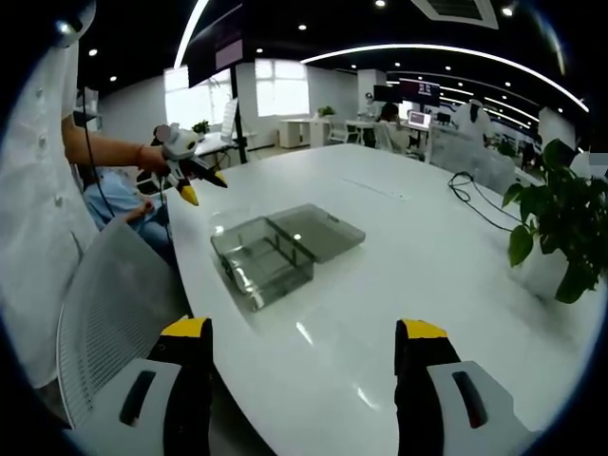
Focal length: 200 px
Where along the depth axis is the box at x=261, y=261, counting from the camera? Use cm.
Somewhere near 34.4 cm.
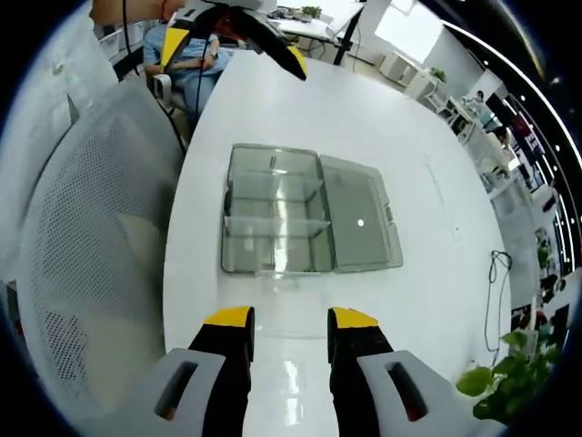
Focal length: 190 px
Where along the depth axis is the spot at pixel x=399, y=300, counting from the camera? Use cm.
Somewhere near 24.3 cm.
